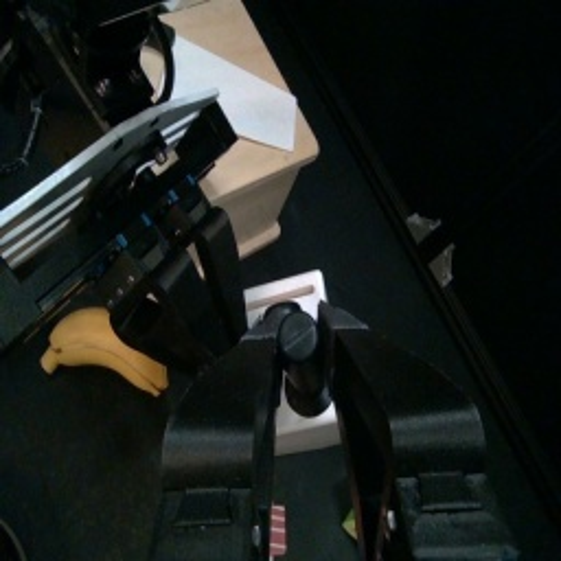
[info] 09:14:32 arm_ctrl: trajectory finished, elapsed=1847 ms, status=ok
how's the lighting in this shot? it's pretty dim, with much of the scene in dark shadow.
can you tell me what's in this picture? a black gripper holds a dark object over a white block on a dark surface, with a yellow banana, some black and silver equipment and a pale wooden piece of furniture nearby.
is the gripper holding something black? yes, there's a black rounded object between its fingers.
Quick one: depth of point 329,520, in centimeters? Around 28cm.
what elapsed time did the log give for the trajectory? 1847 ms
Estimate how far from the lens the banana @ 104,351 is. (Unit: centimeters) Around 24cm.
